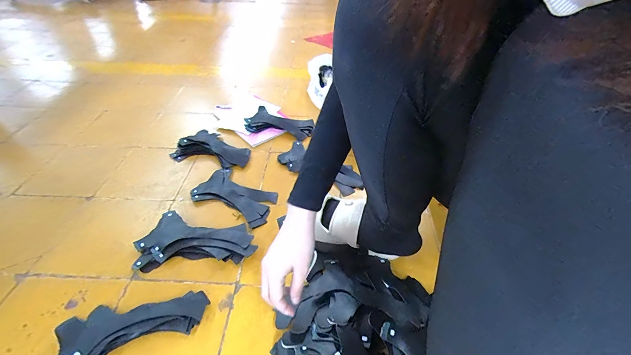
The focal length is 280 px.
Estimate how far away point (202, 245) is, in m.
0.562
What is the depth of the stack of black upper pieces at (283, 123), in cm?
88.5
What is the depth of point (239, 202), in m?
0.678
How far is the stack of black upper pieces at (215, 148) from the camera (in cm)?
79.0
